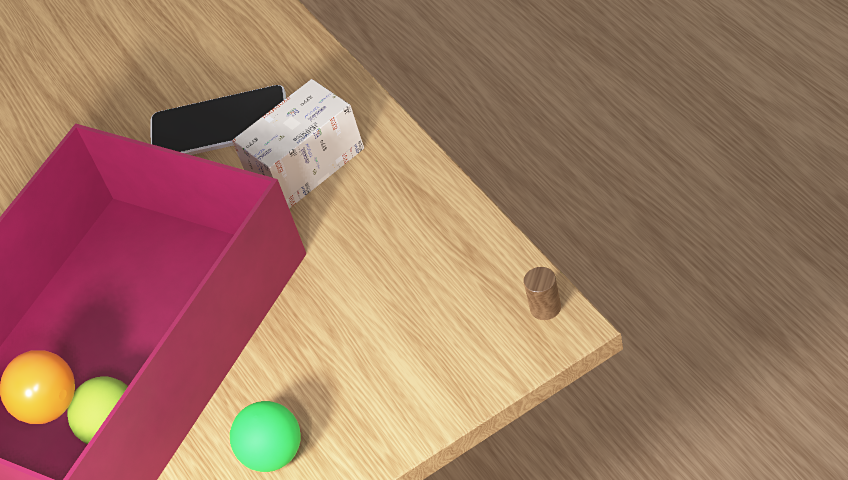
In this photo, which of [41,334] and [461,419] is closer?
[461,419]

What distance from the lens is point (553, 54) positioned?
109.29 inches

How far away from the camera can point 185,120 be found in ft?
6.001

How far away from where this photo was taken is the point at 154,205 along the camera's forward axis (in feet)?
5.719

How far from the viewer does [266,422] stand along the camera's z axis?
1464 mm

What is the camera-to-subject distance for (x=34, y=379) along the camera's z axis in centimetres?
148.1

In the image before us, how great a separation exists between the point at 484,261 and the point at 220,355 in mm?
284

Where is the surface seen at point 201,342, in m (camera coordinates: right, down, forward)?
(-0.216, 0.099, 1.534)

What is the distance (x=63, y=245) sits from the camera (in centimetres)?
172.0

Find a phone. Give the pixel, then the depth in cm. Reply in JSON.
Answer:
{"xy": [212, 120], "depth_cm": 182.1}

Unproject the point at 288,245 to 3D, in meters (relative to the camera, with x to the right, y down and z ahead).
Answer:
(-0.140, 0.006, 1.636)

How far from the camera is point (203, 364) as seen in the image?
154.8 cm

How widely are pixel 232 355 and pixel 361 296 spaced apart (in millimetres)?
145

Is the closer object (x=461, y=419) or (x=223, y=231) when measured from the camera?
(x=461, y=419)

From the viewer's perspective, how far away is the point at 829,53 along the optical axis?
265.3 centimetres

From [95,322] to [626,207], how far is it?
1.097 meters

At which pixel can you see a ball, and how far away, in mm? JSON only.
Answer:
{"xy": [265, 436], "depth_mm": 1460}

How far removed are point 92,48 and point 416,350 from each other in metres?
0.659

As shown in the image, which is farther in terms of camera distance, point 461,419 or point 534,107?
point 534,107
